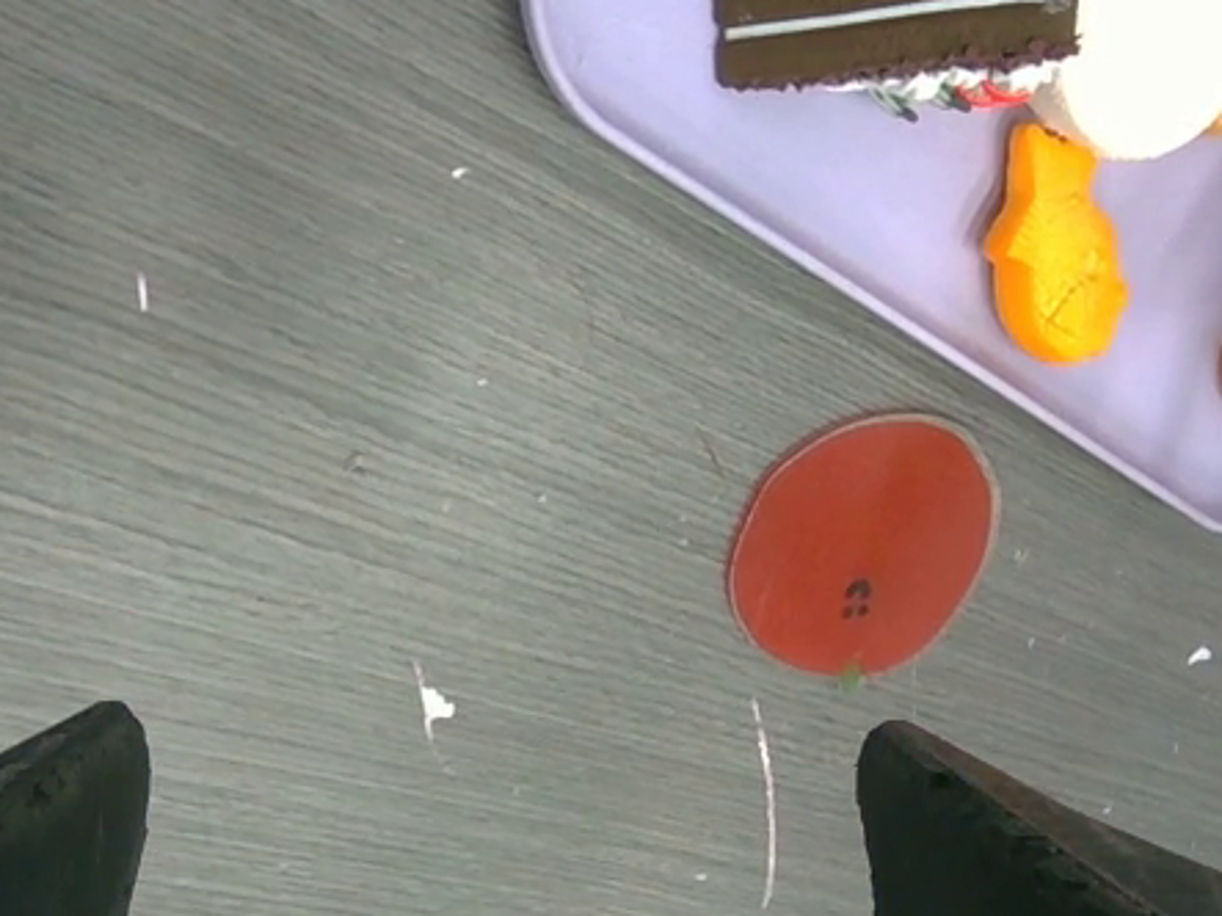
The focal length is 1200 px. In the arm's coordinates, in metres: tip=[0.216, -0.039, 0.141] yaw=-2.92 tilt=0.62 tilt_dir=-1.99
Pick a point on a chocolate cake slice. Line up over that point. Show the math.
Chocolate cake slice: pixel (900, 9)
Going straight down, the gripper lands at: (269, 468)
Gap right in the picture ~ 0.127 m
Gap up in the picture ~ 0.092 m
Picture right, in the arm's axes = (cos(yaw), sin(yaw)) = (cos(-2.92), sin(-2.92)) = (-0.976, -0.220)
Picture up, in the arm's axes = (-sin(yaw), cos(yaw)) = (0.220, -0.976)
Move = gap right * picture right + gap up * picture up = 0.127 * (-0.976, -0.220) + 0.092 * (0.220, -0.976) = (-0.104, -0.118) m
Target = tip + move = (0.216, -0.039) + (-0.104, -0.118) = (0.112, -0.157) m
Length of the move = sqrt((-0.104)**2 + (-0.118)**2) = 0.157 m
Already lined up (within 0.02 m)? 0.157 >= 0.02, so no
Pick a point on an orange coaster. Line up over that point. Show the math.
Orange coaster: pixel (870, 520)
Going straight down, the gripper lands at: (269, 468)
Gap right in the picture ~ 0.164 m
Gap up in the picture ~ -0.032 m
Picture right, in the arm's axes = (cos(yaw), sin(yaw)) = (cos(-2.92), sin(-2.92)) = (-0.976, -0.220)
Picture up, in the arm's axes = (-sin(yaw), cos(yaw)) = (0.220, -0.976)
Move = gap right * picture right + gap up * picture up = 0.164 * (-0.976, -0.220) + (-0.032) * (0.220, -0.976) = (-0.167, -0.005) m
Target = tip + move = (0.216, -0.039) + (-0.167, -0.005) = (0.049, -0.044) m
Length of the move = sqrt((-0.167)**2 + (-0.005)**2) = 0.167 m
Already lined up (within 0.02 m)? 0.167 >= 0.02, so no
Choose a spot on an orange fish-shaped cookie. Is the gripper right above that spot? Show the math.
Orange fish-shaped cookie: pixel (1046, 235)
Going straight down, the gripper lands at: (269, 468)
Gap right in the picture ~ 0.188 m
Gap up in the picture ~ 0.045 m
Picture right, in the arm's axes = (cos(yaw), sin(yaw)) = (cos(-2.92), sin(-2.92)) = (-0.976, -0.220)
Picture up, in the arm's axes = (-sin(yaw), cos(yaw)) = (0.220, -0.976)
Move = gap right * picture right + gap up * picture up = 0.188 * (-0.976, -0.220) + 0.045 * (0.220, -0.976) = (-0.174, -0.085) m
Target = tip + move = (0.216, -0.039) + (-0.174, -0.085) = (0.042, -0.124) m
Length of the move = sqrt((-0.174)**2 + (-0.085)**2) = 0.194 m
Lined up (within 0.02 m)? 0.194 >= 0.02, so no
